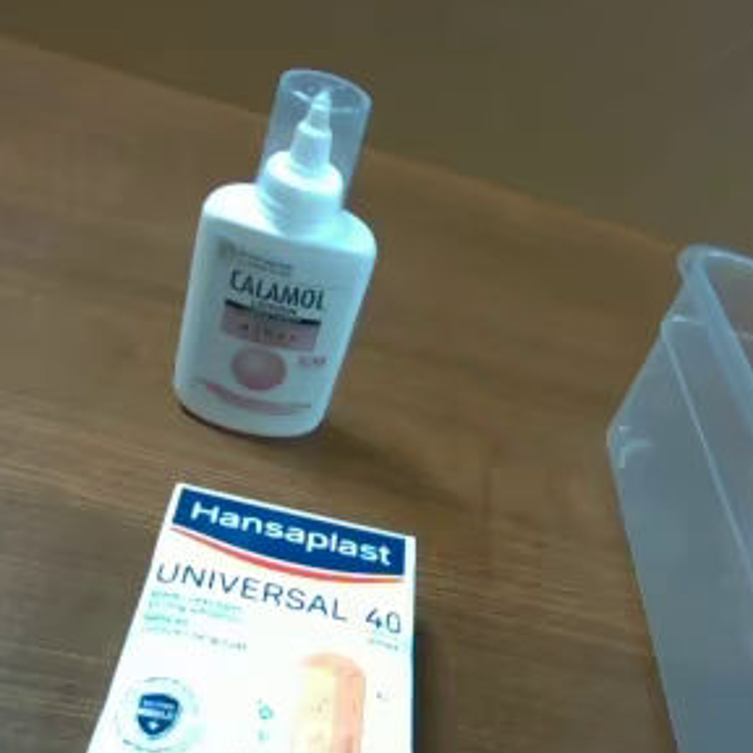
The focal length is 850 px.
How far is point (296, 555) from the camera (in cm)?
25.9
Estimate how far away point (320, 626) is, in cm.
24.3
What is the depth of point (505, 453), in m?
0.388
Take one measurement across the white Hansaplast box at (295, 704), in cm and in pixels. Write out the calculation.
Real size ≈ 7.9 cm
Edges: (116, 674), (412, 725)
Apparent size = √((412 - 116)² + (725 - 674)²) = 300 px
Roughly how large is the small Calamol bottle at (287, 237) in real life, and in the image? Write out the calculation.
Real size ≈ 13.7 cm
Edges: (249, 433), (320, 74)
Apparent size = √((320 - 249)² + (433 - 74)²) = 366 px
